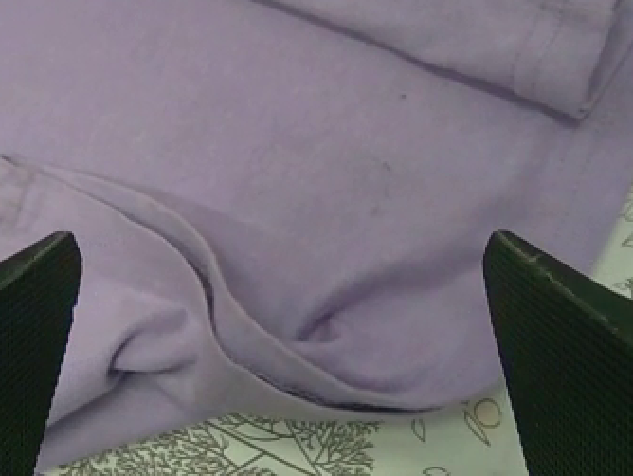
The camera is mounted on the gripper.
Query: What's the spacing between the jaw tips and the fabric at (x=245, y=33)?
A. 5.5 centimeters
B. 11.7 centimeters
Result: B
